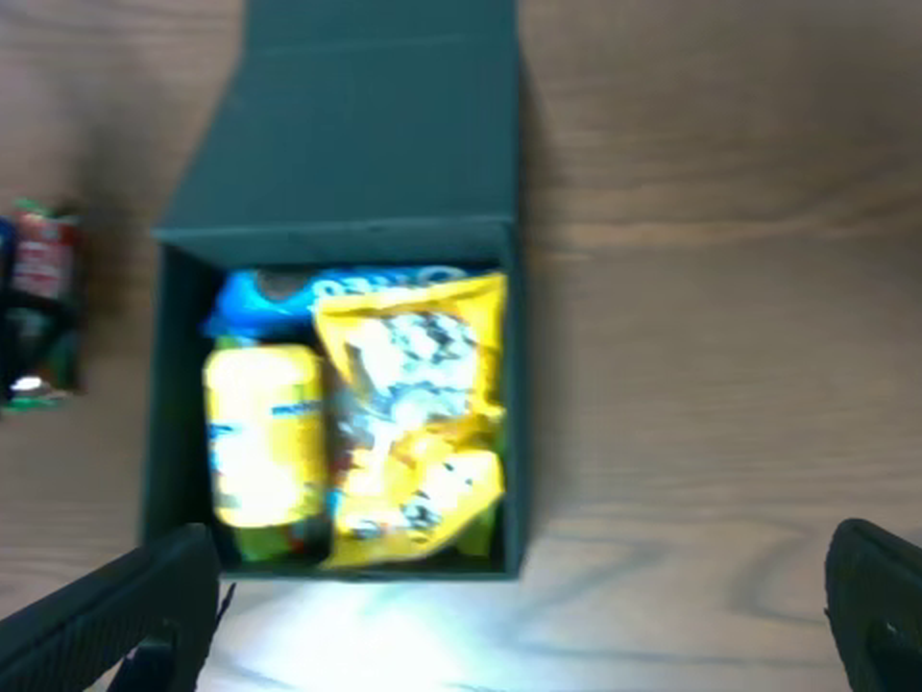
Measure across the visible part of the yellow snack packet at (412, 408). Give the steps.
True size ~ 14.4 cm
Edges: (409, 289), (418, 558)
Apparent size = sqrt((418 - 409)**2 + (558 - 289)**2) = 269 px
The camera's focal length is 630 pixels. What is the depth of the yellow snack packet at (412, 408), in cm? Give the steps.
Distance from the camera = focal length * true size / apparent size = 630 * 14.4 / 269 = 33.7 cm
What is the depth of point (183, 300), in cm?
35.7
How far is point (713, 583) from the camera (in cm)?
36.5
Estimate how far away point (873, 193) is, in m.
0.40
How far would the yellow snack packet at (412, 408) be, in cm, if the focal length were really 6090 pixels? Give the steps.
Distance from the camera = focal length * true size / apparent size = 6090 * 14.4 / 269 = 326.0 cm
